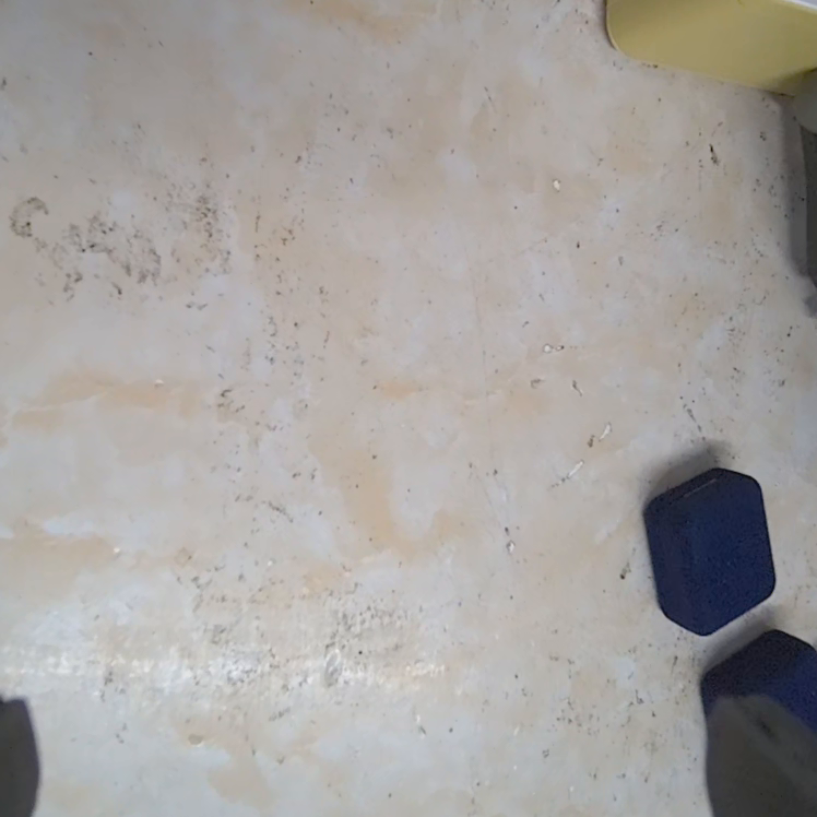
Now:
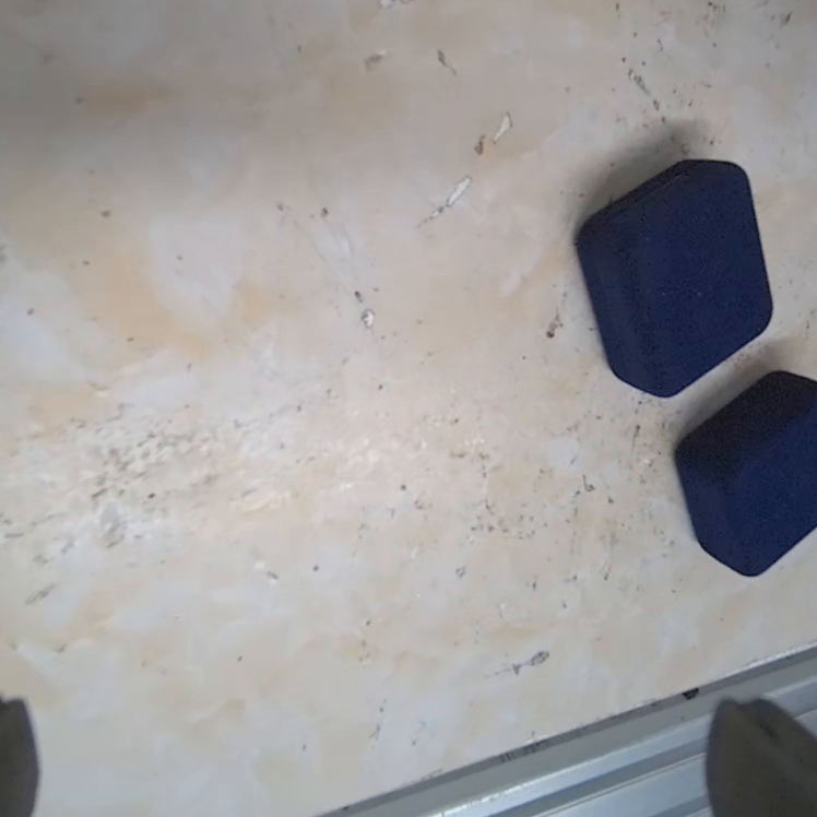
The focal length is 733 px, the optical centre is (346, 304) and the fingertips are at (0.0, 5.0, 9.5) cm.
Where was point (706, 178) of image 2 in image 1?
[733, 485]
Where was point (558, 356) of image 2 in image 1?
[626, 593]
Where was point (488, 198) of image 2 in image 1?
[592, 476]
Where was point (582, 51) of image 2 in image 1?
[656, 389]
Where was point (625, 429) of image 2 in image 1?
[667, 658]
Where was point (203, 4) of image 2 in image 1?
[450, 341]
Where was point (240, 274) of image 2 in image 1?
[441, 506]
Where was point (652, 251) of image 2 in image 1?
[699, 529]
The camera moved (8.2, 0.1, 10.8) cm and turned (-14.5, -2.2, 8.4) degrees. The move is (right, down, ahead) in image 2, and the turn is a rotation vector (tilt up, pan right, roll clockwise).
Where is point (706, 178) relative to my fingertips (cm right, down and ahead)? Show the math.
Match in image 1: (733, 485)
Lens distortion: small
Without the rotation = (733, 485) rotated by (14.5, 2.2, -8.4) degrees = (770, 238)
Shift in x = 770 - 706 = 64 px
Pixels from centre = 770 - 346 = 424 px
Depth = (focal length * move right - pixels from centre * move ahead) / shift = (733 * 8.2 - 424 * 10.8) / 64 = (6010.6 - 4579.2) / 64 = 1431.4 / 64 = 22.4 cm
Right of the camera: about 10.9 cm
Down from the camera: about -3.6 cm
Offset = (right, down, depth) - fingertips = (10.9, -3.6, 22.4) - (0.0, 5.0, 9.5) = (10.9, -8.6, 12.9) cm
Is that point where the fingertips would close? no
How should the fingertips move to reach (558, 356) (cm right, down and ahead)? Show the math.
Match in image 1: (626, 593)
Lens distortion: small
Without the rotation = (626, 593) rotated by (14.5, 2.2, -8.4) degrees = (666, 355)
Shift in x = 666 - 558 = 108 px
Pixels from centre = 666 - 346 = 320 px
Depth = (focal length * move right - pixels from centre * move ahead) / shift = (733 * 8.2 - 320 * 10.8) / 108 = (6010.6 - 3456) / 108 = 2554.6 / 108 = 23.7 cm
Right of the camera: about 6.8 cm
Down from the camera: about 1.5 cm
Offset = (right, down, depth) - fingertips = (6.8, 1.5, 23.7) - (0.0, 5.0, 9.5) = (6.8, -3.5, 14.2) cm
Is that point where the fingertips would close? no
